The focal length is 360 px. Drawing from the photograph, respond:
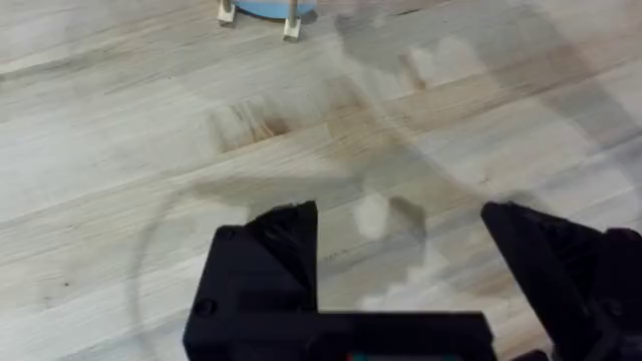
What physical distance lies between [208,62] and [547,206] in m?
0.414

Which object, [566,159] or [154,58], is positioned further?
[566,159]

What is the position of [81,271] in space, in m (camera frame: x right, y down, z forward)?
(-0.228, 0.084, 0.352)

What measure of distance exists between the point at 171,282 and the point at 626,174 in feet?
1.762

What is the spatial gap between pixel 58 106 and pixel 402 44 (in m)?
0.364

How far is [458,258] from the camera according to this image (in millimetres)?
407

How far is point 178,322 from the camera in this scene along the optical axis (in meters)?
0.362

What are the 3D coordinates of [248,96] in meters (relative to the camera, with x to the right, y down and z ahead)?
(-0.074, -0.092, 0.385)

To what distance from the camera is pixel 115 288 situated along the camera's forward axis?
1.166 ft

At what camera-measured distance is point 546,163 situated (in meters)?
0.429

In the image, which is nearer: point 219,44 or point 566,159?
point 219,44

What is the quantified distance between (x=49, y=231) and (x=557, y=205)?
1.785 feet

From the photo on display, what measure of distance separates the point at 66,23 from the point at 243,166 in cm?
22.5

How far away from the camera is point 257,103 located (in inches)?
15.20

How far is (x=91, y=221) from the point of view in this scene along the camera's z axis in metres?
0.356

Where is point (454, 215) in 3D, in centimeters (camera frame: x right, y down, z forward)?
(15.3, 3.5, 41.0)

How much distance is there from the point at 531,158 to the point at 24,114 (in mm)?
540

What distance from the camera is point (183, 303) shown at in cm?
36.3

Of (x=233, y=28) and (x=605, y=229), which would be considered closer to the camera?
(x=233, y=28)

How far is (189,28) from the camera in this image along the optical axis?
381 mm

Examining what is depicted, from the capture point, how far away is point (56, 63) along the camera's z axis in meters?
0.361
